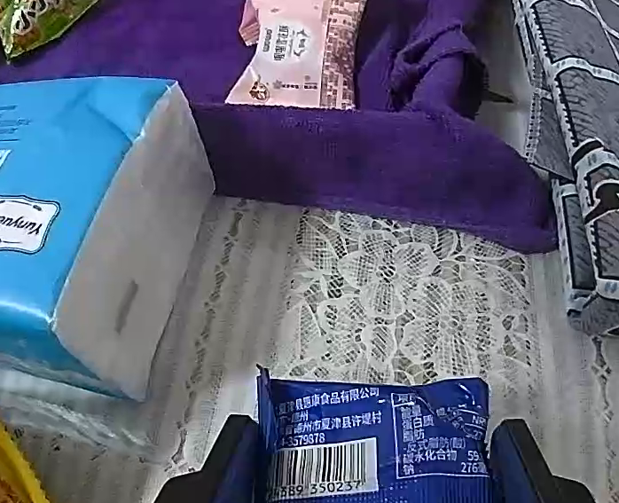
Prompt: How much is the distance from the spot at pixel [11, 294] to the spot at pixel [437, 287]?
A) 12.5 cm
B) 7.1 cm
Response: A)

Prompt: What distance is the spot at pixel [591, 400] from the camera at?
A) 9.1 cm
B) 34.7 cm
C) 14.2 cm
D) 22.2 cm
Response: C)

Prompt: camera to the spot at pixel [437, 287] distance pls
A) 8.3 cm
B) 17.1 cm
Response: B)

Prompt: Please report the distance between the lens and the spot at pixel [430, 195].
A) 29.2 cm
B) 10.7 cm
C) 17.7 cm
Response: C)

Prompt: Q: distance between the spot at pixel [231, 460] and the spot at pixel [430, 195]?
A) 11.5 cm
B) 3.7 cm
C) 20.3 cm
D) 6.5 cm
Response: A)

